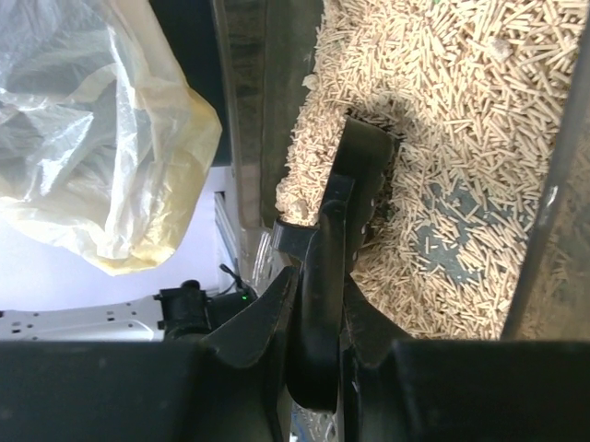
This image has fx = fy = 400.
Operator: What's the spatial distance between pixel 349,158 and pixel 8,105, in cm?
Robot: Estimated: 16.9 cm.
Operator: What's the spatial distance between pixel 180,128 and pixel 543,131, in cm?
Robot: Estimated: 17.6 cm.
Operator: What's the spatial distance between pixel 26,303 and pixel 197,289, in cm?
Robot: Estimated: 45.3 cm.
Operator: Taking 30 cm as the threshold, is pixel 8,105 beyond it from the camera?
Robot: no
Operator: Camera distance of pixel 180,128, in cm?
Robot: It's about 22.4 cm away.
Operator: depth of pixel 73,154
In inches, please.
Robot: Around 9.3 in.
